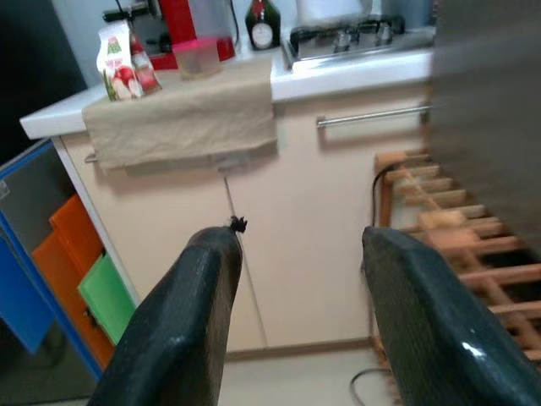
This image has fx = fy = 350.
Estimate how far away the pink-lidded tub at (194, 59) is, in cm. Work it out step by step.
Real span: about 8.2 cm
Opposite edges: (177, 64), (217, 54)
Span in pixels = sqrt((217 - 177)^2 + (64 - 54)^2) = 41 px
Depth = focal length * real span / span in pixels = 350 * 8.2 / 41 = 70.0 cm
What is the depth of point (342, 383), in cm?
90.0
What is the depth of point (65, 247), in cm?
73.7
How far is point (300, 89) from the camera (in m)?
0.589
